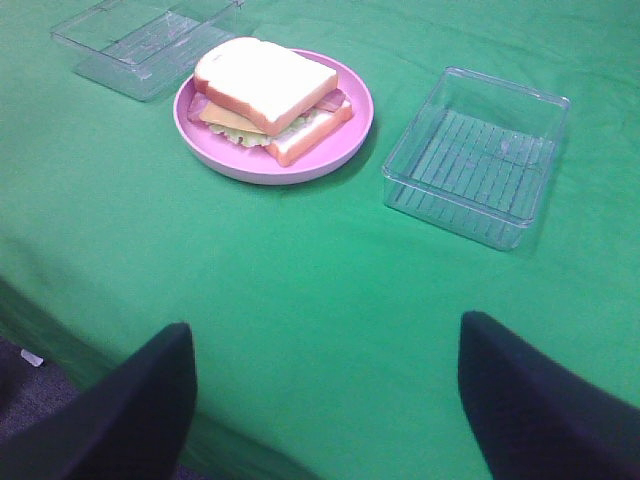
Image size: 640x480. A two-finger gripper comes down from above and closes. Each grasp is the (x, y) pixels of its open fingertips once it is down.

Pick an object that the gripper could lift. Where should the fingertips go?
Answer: [[401, 131], [425, 140]]

